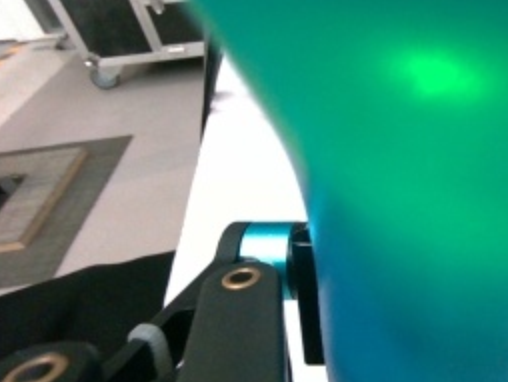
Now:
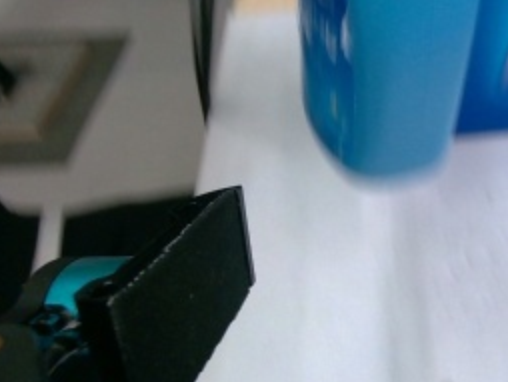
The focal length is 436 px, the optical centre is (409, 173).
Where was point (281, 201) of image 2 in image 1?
hidden
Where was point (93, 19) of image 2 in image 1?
[92, 126]
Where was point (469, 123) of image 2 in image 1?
out of view
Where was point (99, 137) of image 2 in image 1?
[91, 242]
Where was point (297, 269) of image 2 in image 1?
hidden
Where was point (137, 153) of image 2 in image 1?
[132, 254]
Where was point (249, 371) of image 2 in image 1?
out of view
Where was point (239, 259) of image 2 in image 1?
on the gripper
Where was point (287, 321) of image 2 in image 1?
out of view
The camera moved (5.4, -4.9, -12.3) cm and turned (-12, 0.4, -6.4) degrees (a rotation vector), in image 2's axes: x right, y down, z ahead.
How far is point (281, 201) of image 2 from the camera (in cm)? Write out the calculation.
Same point in image 1: hidden, so can't triangulate
Depth by eye: about 33.0 cm
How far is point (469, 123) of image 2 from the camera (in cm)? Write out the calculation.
Same point in image 1: out of view, so can't triangulate
Depth by eye: about 35.7 cm
